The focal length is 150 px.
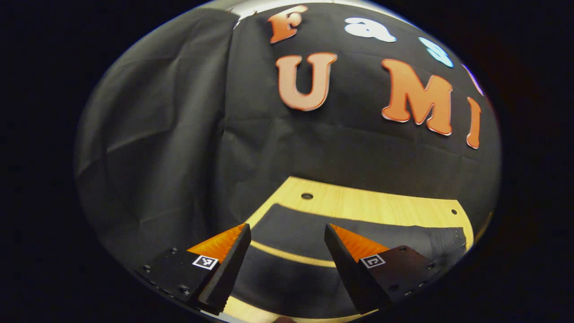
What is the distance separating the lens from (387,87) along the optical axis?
1.240ft

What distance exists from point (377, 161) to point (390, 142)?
0.122 meters

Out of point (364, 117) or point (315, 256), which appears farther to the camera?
point (364, 117)

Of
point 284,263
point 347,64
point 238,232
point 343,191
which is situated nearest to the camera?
point 238,232

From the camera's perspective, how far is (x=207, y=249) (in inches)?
3.58

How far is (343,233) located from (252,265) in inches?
10.85

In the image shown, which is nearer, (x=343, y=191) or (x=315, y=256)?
(x=315, y=256)

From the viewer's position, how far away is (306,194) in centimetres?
58.5

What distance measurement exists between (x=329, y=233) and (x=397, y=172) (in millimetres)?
599

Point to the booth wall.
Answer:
(179, 134)

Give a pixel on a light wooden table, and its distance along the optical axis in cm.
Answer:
(358, 202), 51.6 cm

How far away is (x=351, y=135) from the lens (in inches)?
22.30

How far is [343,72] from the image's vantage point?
0.434 m

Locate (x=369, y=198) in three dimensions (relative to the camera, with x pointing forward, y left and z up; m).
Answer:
(0.531, -0.355, -0.168)

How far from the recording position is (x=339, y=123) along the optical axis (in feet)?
1.847

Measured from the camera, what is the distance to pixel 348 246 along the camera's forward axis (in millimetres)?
104

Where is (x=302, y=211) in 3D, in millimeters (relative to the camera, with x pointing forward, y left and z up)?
(475, -51, -185)

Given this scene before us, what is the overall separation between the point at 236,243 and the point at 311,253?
0.922ft

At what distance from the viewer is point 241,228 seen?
0.140m
